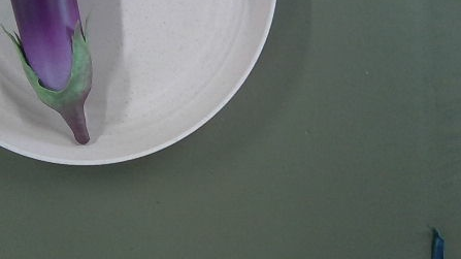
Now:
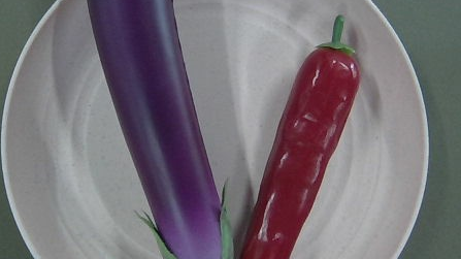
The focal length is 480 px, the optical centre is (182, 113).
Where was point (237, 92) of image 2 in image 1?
out of view
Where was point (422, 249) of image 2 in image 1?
[276, 105]
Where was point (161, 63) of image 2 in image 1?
out of view
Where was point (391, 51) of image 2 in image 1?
out of view
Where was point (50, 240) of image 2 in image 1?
out of view
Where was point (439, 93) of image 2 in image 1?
out of view
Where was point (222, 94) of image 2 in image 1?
out of view
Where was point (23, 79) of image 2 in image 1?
out of view
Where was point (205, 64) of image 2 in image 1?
out of view
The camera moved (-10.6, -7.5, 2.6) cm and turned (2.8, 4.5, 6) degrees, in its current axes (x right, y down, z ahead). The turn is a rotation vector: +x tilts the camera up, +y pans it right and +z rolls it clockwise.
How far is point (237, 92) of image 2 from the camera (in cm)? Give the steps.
Same point in image 1: out of view, so can't triangulate
Estimated depth ≈ 28.3 cm
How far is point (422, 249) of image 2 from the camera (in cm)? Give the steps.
Same point in image 1: (276, 105)
Lens distortion: small
Without the rotation = (276, 105) rotated by (-2.8, -4.5, -6) degrees = (237, 121)
Parallax in x = 237 - 422 = -185 px
Pixels from centre = 237 - 182 = 55 px
Depth = (focal length * move right - pixels from centre * move ahead) / parallax = (480 * (-10.6) - 55 * 2.6) / (-185) = (-5088 - 143) / (-185) = -5231 / (-185) = 28.3 cm
